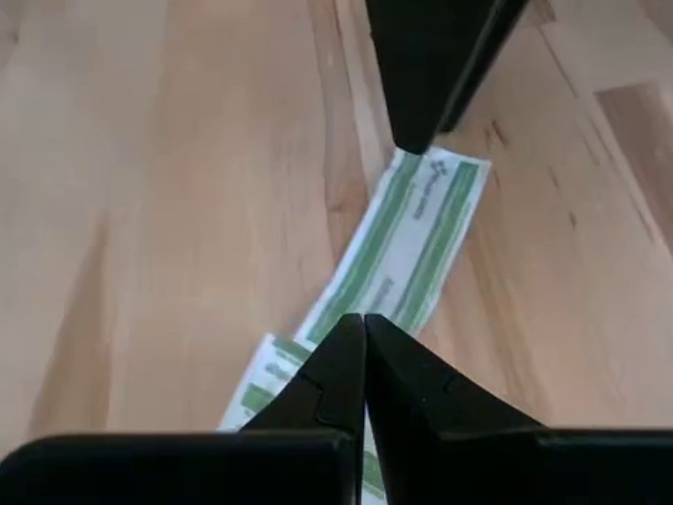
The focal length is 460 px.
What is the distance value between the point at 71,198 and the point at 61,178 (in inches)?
0.54

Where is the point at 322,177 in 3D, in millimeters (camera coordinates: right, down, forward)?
(-6, -29, 176)

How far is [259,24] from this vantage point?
222 millimetres

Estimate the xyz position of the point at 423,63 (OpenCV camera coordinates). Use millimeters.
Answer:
(25, -56, 136)

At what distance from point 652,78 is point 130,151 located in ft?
0.689

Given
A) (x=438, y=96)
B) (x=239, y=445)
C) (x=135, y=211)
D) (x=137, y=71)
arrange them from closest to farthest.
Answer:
(x=239, y=445) < (x=438, y=96) < (x=135, y=211) < (x=137, y=71)

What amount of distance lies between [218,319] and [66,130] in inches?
5.11

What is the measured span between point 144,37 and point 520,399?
236 millimetres

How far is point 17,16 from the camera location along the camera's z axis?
25.9cm

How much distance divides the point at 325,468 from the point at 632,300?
0.450 ft

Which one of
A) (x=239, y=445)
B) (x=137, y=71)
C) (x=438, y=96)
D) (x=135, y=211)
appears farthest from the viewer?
(x=137, y=71)

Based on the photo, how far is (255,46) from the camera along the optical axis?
21.5cm

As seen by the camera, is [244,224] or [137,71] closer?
[244,224]

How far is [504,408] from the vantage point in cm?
6.3

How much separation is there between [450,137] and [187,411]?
0.134m

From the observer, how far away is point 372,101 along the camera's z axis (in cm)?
18.9

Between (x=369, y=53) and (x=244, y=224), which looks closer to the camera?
(x=244, y=224)

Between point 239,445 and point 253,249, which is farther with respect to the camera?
point 253,249

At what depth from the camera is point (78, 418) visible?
149mm

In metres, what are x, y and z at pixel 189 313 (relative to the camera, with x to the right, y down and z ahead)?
(-0.051, 0.021, 0.159)

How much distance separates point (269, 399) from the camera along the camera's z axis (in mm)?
141

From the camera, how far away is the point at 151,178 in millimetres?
189

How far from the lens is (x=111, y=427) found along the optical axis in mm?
146
